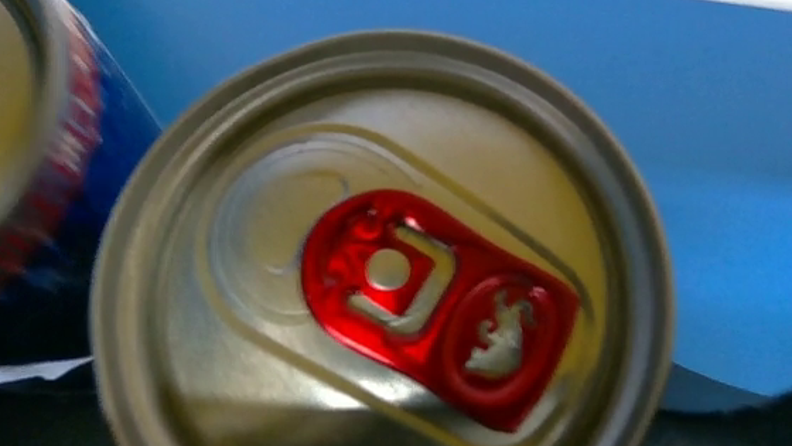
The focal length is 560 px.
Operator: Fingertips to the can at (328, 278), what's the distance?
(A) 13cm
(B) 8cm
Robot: (B) 8cm
